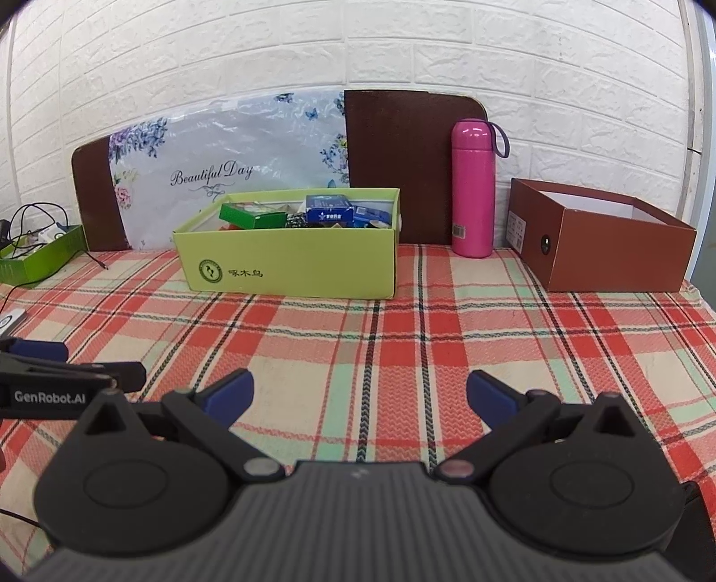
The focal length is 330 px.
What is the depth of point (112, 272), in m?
0.49
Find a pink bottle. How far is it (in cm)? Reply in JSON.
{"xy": [473, 136], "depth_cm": 39.9}
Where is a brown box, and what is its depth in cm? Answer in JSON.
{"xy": [582, 239], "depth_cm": 33.3}
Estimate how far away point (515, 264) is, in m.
0.44
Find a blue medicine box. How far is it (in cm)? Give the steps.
Pixel: (329, 209)
Opposite edges: (306, 209), (353, 209)
Size in the image = 353 - 306 = 47 px
Real size: about 5.5 cm
Distance from the camera = focal length * real size / size in the image = 330 * 5.5 / 47 = 38.6 cm
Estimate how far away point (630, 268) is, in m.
0.34
